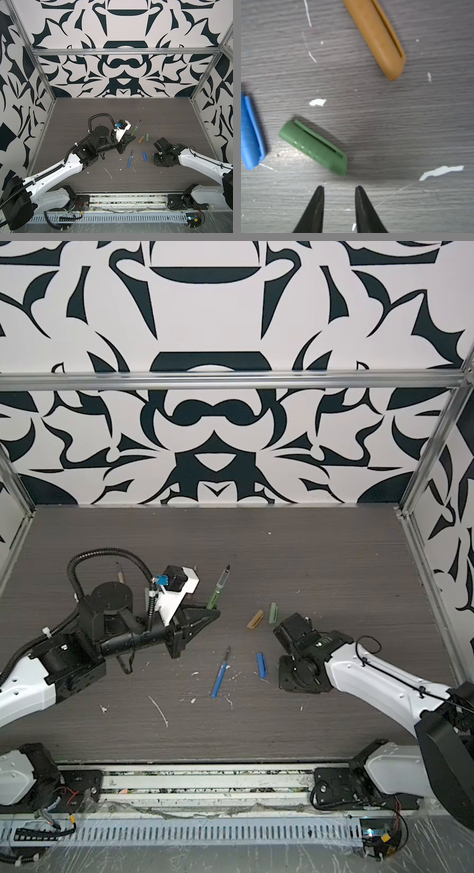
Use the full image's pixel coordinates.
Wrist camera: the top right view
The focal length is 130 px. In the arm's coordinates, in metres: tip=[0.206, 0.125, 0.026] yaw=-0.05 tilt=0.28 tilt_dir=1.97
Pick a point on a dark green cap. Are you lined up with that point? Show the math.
Dark green cap: at (313, 148)
Going straight down, the gripper lands at: (341, 175)
Error right in the picture ≈ -0.020 m
Error up in the picture ≈ 0.028 m
Picture right, in the arm's axes = (cos(yaw), sin(yaw)) = (cos(-0.05), sin(-0.05)) = (0.999, -0.050)
Picture up, in the arm's axes = (-sin(yaw), cos(yaw)) = (0.050, 0.999)
Move = error right * picture right + error up * picture up = -0.020 * (0.999, -0.050) + 0.028 * (0.050, 0.999) = (-0.019, 0.029) m
Target = tip + move = (0.206, 0.125) + (-0.019, 0.029) = (0.187, 0.154) m
Length of the move = sqrt((-0.019)^2 + 0.029^2) = 0.035 m
Lined up (within 0.02 m)? 0.035 >= 0.02, so no
